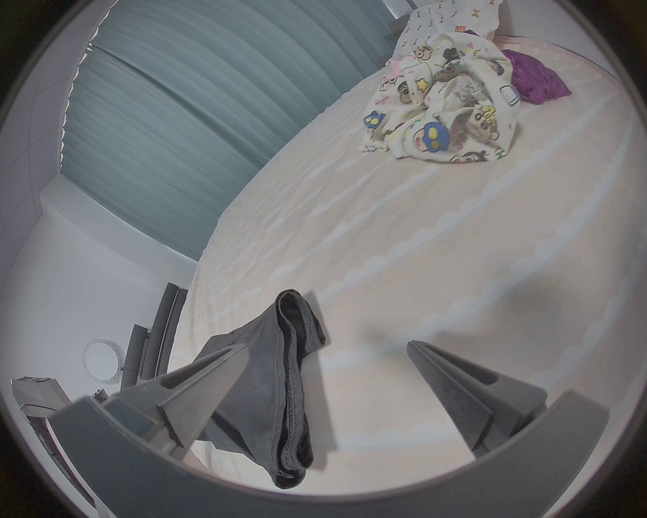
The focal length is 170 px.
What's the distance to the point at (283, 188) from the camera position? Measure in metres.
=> Approximately 0.51m.
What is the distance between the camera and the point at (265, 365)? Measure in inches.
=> About 7in from the camera.
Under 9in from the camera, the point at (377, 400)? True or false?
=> True
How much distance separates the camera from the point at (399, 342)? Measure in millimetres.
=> Its depth is about 129mm.
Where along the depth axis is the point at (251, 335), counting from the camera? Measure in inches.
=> The point at (251, 335) sits about 9in away.
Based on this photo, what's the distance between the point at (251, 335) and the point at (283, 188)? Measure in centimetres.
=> I'd say 43cm.
